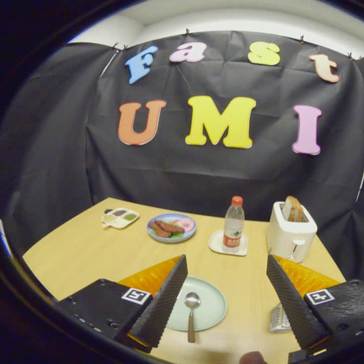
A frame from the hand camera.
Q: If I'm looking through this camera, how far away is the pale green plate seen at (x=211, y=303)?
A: 28.2 cm.
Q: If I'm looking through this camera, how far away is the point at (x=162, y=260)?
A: 46.6 cm.
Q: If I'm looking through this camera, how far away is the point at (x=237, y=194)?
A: 78.6 cm.
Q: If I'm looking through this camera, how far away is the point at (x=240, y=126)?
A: 71.6 cm.
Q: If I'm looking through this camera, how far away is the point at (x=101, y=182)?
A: 105.8 cm.
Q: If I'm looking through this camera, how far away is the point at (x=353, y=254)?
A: 39.5 cm.
